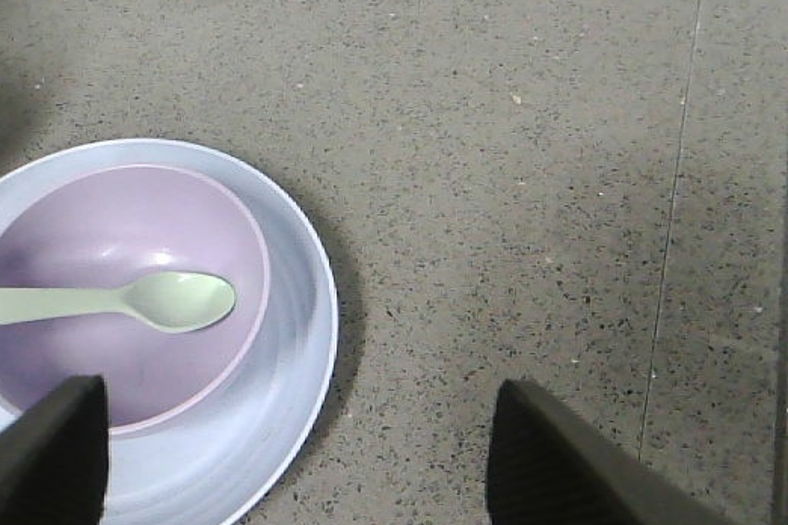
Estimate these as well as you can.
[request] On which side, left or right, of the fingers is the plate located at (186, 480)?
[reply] From what I can see, left.
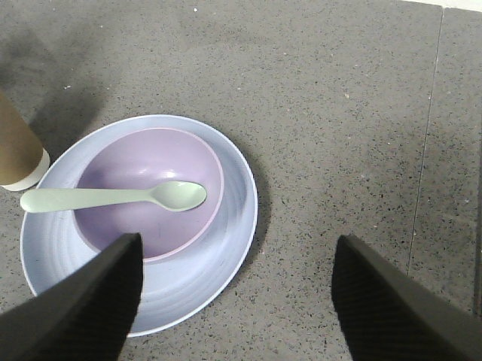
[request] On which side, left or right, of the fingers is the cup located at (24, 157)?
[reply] From what I can see, left.
